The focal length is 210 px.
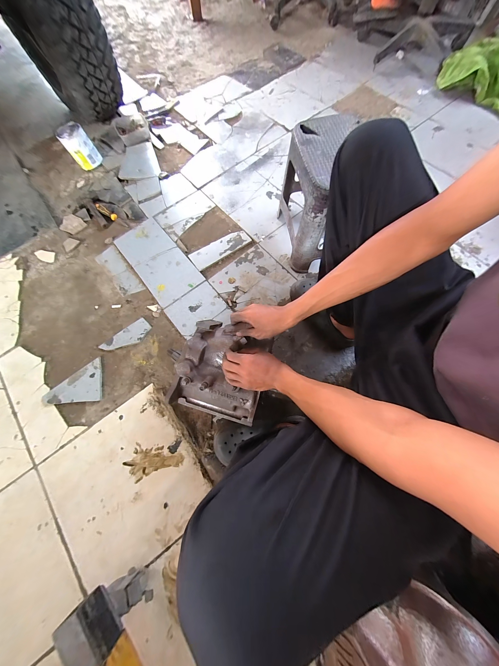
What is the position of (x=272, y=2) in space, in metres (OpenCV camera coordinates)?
(0.140, -1.985, 1.290)

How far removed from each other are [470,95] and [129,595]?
2.266 m

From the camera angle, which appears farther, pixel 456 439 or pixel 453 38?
pixel 453 38

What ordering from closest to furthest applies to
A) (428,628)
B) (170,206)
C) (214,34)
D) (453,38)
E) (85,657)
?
(428,628) → (85,657) → (170,206) → (453,38) → (214,34)

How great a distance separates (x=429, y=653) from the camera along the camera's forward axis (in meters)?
0.253

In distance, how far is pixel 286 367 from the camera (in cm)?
42.7

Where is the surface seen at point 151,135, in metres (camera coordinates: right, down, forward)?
(-0.478, -0.960, 1.045)

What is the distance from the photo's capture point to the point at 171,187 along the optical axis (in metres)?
0.946

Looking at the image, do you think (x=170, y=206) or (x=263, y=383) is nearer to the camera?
(x=263, y=383)

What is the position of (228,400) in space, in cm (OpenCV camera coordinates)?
(-4.8, 15.5, 49.7)

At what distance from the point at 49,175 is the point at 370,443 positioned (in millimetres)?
1567

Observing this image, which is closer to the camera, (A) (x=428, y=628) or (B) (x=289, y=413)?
(A) (x=428, y=628)

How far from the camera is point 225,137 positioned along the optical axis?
41.20 inches

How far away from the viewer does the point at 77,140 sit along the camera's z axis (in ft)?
3.022

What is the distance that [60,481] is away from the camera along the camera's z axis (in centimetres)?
61.6

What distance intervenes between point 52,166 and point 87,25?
0.540 metres

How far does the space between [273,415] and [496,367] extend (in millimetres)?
491

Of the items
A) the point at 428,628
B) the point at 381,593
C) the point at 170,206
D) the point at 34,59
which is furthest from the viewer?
the point at 34,59

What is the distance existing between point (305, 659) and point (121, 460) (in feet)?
2.162

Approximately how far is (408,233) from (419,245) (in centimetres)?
2.3

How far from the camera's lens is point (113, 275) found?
2.732ft

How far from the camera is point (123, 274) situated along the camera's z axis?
833 millimetres

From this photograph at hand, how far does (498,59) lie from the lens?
37.83 inches
